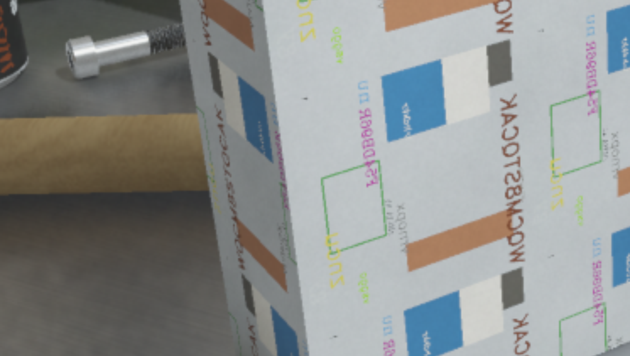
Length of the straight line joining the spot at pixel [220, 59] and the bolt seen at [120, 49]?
roughly 25.1 centimeters
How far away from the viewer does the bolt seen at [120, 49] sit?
About 54.7 centimeters from the camera.
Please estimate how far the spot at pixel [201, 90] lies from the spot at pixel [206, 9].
My estimate is 2.6 centimeters.
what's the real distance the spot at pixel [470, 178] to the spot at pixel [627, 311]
~6.6 centimeters
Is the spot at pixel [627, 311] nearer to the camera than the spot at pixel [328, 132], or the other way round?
The spot at pixel [328, 132] is closer.
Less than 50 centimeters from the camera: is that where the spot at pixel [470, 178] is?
yes
